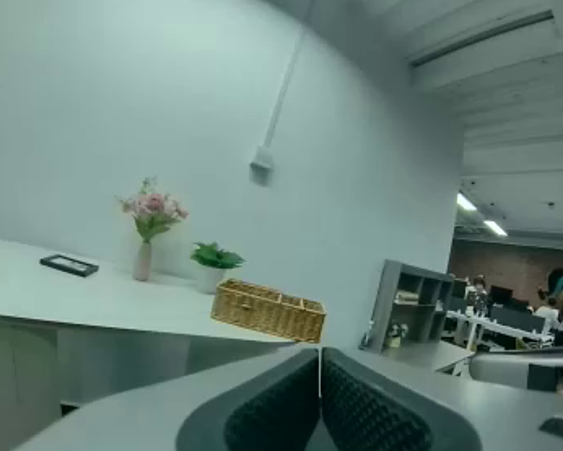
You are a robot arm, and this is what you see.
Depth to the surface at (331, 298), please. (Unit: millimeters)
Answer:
Close to 1412 mm.
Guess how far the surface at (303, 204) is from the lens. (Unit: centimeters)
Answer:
I'd say 129.6 cm.
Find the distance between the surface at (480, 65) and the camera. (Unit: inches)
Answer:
Depth: 50.6 in.
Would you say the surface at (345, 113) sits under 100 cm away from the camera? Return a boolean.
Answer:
False
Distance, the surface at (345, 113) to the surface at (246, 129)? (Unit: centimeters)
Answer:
Roughly 66.3 cm.
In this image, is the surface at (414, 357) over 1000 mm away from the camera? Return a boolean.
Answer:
True
